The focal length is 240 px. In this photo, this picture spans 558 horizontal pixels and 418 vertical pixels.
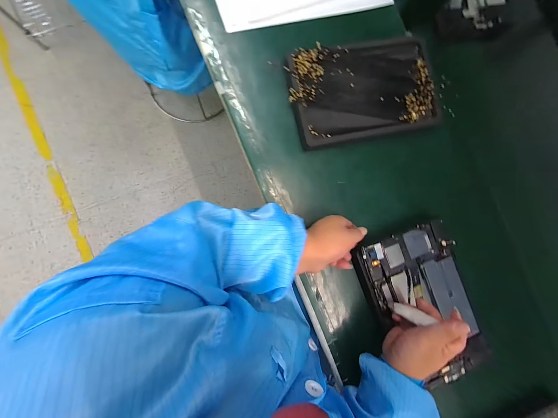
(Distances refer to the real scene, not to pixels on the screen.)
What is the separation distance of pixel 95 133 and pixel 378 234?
120.4 centimetres

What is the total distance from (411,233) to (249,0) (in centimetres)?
45.8

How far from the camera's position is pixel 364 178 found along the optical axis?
412mm

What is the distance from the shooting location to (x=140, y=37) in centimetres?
62.7

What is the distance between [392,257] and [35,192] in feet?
4.409

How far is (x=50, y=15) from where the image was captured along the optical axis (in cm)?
100.1

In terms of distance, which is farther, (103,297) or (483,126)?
(483,126)

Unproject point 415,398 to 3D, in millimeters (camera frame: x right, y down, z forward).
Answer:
(161, 224, 287)

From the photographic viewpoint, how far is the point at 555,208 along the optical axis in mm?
579

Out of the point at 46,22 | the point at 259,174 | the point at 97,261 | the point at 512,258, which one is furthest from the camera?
the point at 46,22

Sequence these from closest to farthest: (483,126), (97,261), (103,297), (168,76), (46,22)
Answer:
(103,297) < (97,261) < (483,126) < (168,76) < (46,22)

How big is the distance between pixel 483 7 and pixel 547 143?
13.94 inches

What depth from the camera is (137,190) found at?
1.072 m

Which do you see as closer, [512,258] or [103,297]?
[103,297]

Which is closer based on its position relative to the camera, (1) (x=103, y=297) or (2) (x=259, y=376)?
(1) (x=103, y=297)

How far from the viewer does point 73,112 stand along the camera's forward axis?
1.028 m

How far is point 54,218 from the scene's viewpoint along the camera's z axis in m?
1.010

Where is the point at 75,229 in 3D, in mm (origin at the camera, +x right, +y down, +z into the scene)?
(-859, 87, 1028)

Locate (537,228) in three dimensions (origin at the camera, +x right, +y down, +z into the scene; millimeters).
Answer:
(577, 43, 544)

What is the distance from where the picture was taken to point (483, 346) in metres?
0.379

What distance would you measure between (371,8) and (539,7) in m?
0.390

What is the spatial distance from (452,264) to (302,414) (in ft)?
1.260

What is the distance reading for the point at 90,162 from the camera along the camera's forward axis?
1034 millimetres
